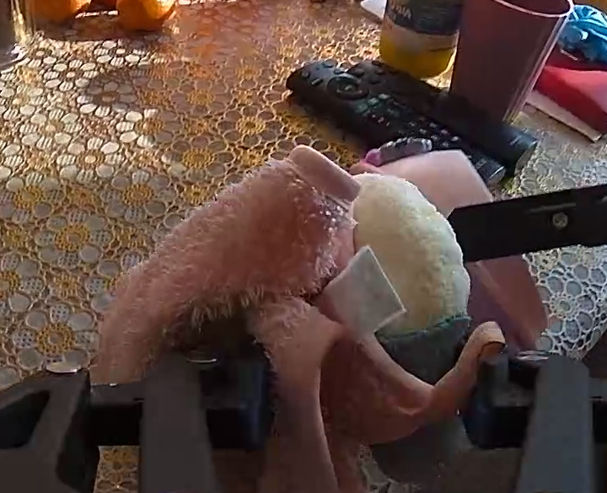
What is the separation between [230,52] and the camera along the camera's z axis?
48.8 cm

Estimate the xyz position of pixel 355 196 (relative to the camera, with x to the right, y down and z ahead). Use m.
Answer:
(0.011, -0.011, 0.137)

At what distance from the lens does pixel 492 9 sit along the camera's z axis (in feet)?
1.269

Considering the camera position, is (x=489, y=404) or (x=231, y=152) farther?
(x=231, y=152)

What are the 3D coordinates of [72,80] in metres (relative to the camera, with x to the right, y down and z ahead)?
(-0.175, -0.119, 0.439)

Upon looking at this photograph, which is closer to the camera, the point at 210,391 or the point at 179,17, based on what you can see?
the point at 210,391

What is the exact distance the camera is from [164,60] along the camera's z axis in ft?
1.545

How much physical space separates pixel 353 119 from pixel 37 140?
0.214 m

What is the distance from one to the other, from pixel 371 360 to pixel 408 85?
1.194 feet

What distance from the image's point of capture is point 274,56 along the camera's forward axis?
49.0 centimetres

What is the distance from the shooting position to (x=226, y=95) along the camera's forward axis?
44.4 centimetres

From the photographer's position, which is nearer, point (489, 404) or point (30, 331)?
point (489, 404)

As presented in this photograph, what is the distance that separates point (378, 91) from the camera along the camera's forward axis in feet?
1.451

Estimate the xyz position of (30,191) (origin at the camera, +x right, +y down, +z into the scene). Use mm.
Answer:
(-166, -29, 357)

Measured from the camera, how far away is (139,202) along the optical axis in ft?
1.185

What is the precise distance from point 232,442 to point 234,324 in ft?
0.119

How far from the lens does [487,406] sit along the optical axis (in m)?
0.105

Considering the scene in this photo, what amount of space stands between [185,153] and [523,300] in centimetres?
24.8

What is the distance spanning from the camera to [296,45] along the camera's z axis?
0.506 metres

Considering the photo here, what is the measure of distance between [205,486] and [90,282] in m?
0.268

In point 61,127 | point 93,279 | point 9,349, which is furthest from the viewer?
point 61,127

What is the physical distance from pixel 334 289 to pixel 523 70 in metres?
0.348

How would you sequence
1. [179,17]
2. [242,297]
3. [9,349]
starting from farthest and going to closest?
[179,17] → [9,349] → [242,297]
